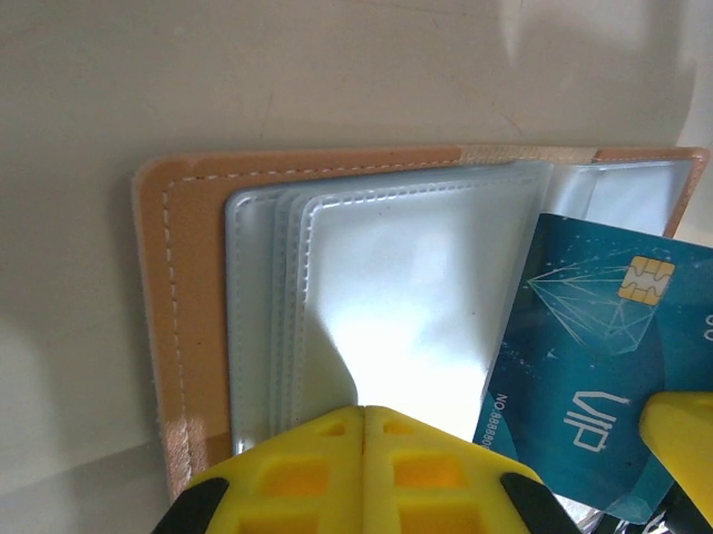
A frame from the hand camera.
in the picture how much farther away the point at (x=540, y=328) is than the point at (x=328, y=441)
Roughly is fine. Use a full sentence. From the viewpoint, the point at (x=540, y=328) is farther than the point at (x=328, y=441) by approximately 4 cm.
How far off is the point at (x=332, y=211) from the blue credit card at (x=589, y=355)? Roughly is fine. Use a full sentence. The 3D distance between the blue credit card at (x=589, y=355) and the point at (x=332, y=211) comes to 8 cm.
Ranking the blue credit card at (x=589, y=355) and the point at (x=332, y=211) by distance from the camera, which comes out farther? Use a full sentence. Between the blue credit card at (x=589, y=355) and the point at (x=332, y=211), the more distant from the lens is the blue credit card at (x=589, y=355).
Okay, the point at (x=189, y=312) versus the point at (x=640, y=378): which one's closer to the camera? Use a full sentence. Checking the point at (x=189, y=312) against the point at (x=640, y=378), the one with less depth is the point at (x=189, y=312).
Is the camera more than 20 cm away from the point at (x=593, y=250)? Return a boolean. False
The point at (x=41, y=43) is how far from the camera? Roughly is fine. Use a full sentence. Looking through the camera, the point at (x=41, y=43) is about 5 cm away.
